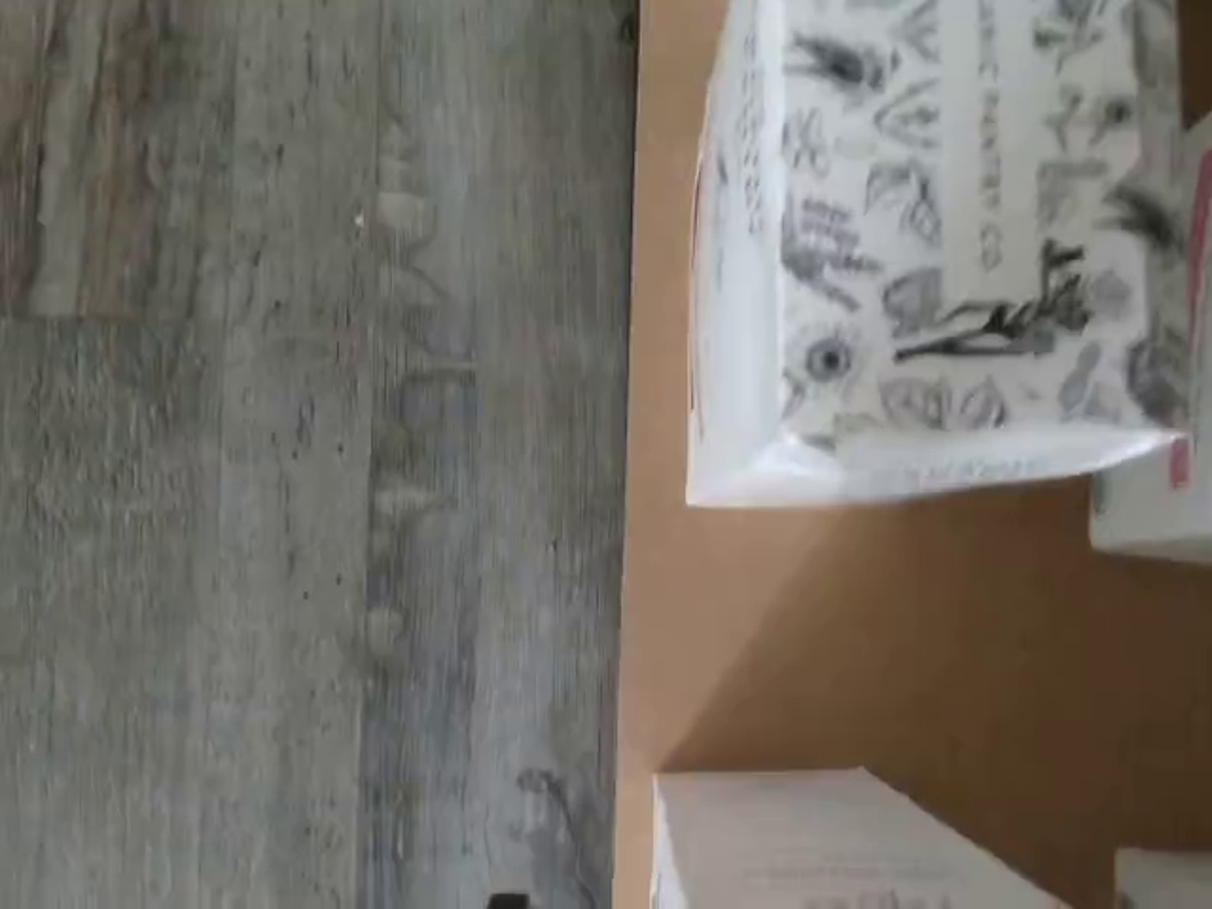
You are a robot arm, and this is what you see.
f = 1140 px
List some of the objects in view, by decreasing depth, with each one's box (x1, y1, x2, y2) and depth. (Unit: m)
brown cardboard sheet: [614, 0, 1212, 909], 0.353 m
white box: [1091, 117, 1212, 564], 0.309 m
white box: [651, 771, 1062, 909], 0.246 m
white patterned box: [687, 0, 1191, 506], 0.176 m

